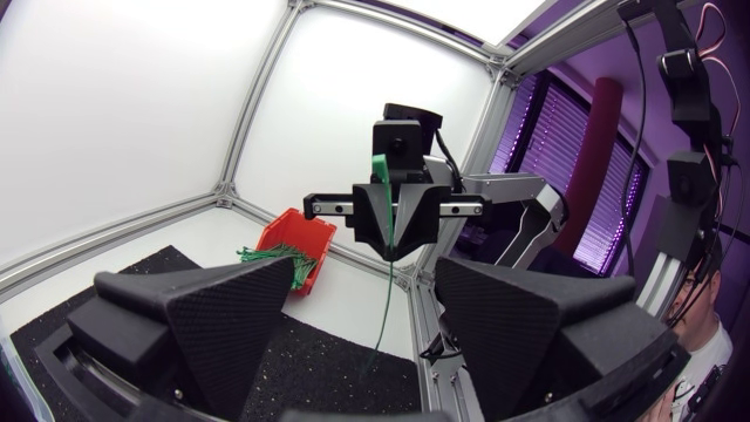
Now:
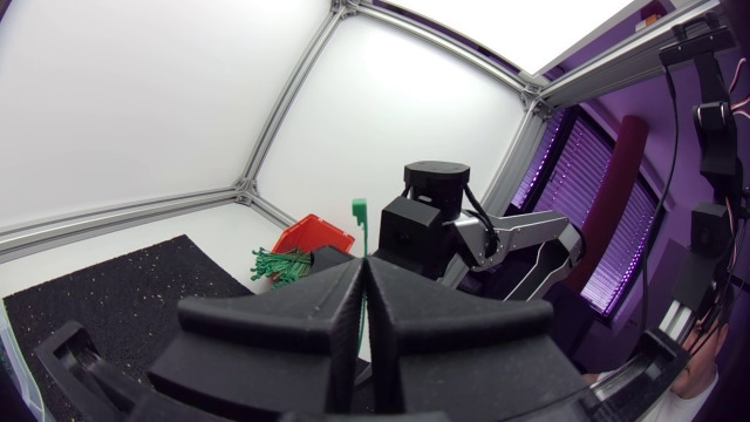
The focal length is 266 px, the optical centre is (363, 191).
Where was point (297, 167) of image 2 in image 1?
[272, 163]
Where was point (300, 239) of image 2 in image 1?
[283, 234]
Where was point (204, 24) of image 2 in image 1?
[165, 34]
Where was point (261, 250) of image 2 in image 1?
[245, 249]
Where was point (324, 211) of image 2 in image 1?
hidden
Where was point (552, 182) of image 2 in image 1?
[531, 149]
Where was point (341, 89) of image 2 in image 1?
[307, 81]
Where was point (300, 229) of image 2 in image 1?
[281, 224]
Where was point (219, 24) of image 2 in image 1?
[180, 32]
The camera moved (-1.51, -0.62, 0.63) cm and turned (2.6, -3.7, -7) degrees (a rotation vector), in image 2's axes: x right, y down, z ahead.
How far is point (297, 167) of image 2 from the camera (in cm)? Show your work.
In image 1: (272, 163)
Lens distortion: small
With the camera's turn undone = (272, 163) rotated by (-2.6, 3.7, 7) degrees = (294, 166)
Disparity in x = 294 - 297 = -3 px, too small to triangulate
Estimated depth ≈ 84.6 cm
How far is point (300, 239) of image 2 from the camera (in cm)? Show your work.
In image 1: (283, 234)
Lens distortion: small
With the camera's turn undone = (283, 234) rotated by (-2.6, 3.7, 7) degrees = (296, 237)
Disparity in x = 296 - 300 = -4 px, too small to triangulate
Estimated depth ≈ 71.8 cm
